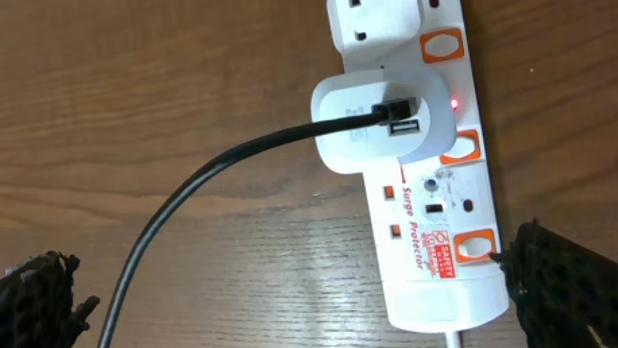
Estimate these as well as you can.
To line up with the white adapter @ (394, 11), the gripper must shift right.
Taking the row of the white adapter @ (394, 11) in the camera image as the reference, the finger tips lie below it.
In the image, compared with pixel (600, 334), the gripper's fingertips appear higher.
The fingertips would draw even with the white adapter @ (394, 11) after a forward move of 16.1 cm.
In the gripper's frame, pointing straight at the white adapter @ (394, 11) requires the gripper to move up.
